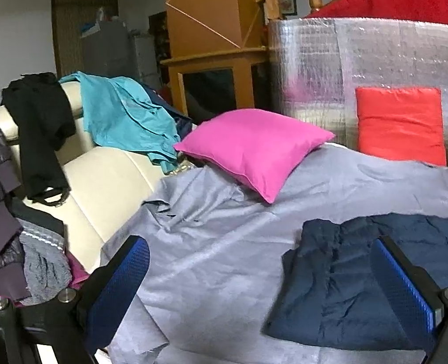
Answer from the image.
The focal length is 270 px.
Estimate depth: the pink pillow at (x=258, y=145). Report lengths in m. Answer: 0.78 meters
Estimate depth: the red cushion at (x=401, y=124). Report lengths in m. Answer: 0.90 meters
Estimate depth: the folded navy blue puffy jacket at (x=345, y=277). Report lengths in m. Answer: 0.41 meters
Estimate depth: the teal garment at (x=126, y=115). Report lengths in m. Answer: 0.92 meters
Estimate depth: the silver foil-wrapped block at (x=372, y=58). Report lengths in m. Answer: 0.96 meters
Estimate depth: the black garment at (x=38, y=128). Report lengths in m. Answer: 0.60 meters
